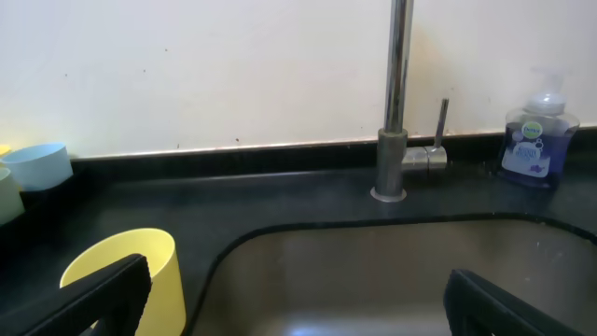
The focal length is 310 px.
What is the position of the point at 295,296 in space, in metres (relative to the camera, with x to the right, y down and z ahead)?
(-0.002, 0.139, 0.339)

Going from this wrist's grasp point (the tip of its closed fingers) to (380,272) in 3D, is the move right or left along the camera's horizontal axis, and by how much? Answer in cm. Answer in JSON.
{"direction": "right", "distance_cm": 9.7}

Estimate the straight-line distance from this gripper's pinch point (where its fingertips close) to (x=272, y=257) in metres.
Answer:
0.282

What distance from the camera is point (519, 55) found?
453 millimetres

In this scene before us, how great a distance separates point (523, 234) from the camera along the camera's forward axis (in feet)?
1.195

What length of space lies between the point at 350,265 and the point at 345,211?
7.0 centimetres

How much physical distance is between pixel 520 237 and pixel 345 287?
8.69 inches

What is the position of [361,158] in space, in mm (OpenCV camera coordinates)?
(105, -21, 498)

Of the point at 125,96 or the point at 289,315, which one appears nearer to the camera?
the point at 289,315

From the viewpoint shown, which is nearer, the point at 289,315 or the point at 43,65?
the point at 289,315

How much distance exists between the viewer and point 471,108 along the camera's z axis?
1.596ft

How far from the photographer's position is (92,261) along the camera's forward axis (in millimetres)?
238

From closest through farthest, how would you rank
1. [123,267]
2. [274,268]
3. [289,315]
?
[123,267] < [289,315] < [274,268]

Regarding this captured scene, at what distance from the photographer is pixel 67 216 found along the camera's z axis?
450mm

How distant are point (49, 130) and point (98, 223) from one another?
19.7 centimetres

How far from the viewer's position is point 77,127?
49.3 cm

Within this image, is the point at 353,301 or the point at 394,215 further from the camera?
the point at 394,215

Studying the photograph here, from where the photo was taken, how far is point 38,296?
12.46 inches

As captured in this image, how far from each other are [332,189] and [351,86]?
0.161 m

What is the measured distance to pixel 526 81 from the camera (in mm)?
469

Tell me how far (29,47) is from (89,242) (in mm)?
301

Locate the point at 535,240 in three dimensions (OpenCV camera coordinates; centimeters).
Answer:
(28.2, 8.2, 35.8)

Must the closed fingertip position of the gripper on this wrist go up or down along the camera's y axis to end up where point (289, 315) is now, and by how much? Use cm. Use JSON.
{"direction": "down", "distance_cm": 11.6}

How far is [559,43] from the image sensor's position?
44.6 centimetres

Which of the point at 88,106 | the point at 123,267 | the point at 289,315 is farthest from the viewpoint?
the point at 88,106

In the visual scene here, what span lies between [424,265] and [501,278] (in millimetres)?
80

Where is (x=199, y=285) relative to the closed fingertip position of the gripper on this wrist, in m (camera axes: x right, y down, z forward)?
(-0.100, 0.086, 0.212)
